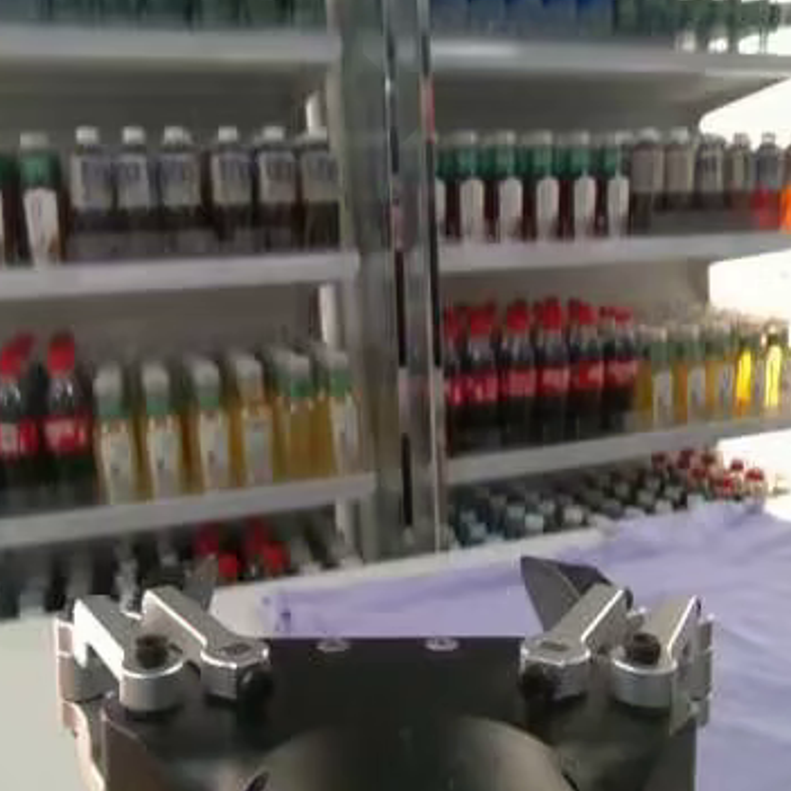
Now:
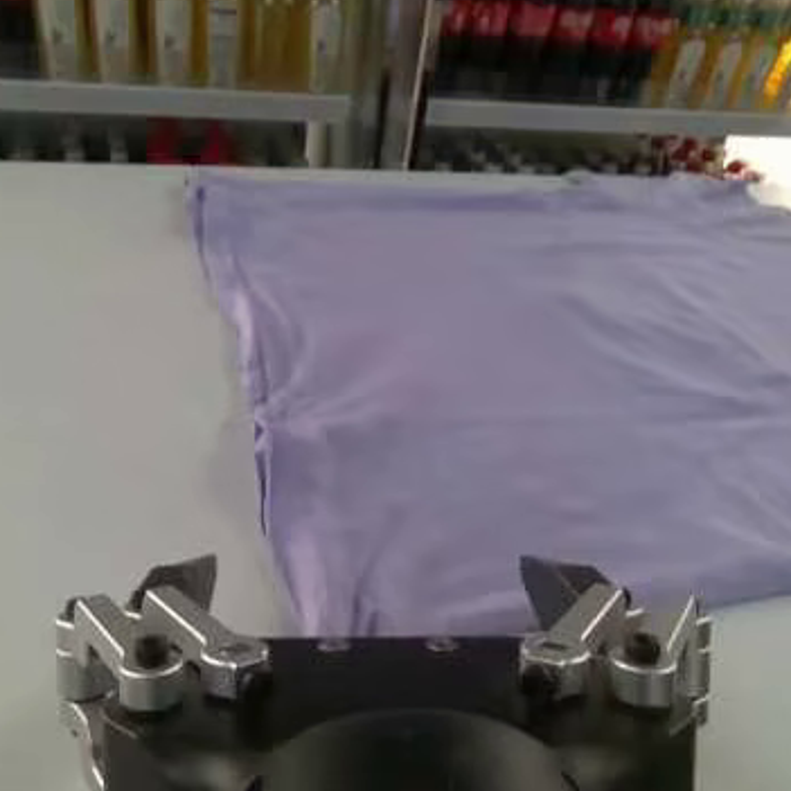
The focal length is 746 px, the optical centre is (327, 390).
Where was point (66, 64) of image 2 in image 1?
[123, 490]
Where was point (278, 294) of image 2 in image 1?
hidden
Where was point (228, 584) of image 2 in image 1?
out of view
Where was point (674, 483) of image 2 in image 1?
out of view
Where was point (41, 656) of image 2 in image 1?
out of view
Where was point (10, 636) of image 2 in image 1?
out of view
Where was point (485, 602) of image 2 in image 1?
out of view
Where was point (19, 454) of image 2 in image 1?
out of view
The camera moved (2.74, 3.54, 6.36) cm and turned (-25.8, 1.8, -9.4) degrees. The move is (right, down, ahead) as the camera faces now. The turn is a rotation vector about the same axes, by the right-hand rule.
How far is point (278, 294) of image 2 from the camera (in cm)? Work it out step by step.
In image 1: hidden, so can't triangulate
Estimated depth ≈ 44.1 cm
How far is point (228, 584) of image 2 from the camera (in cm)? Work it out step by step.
In image 1: out of view, so can't triangulate
Estimated depth ≈ 26.8 cm
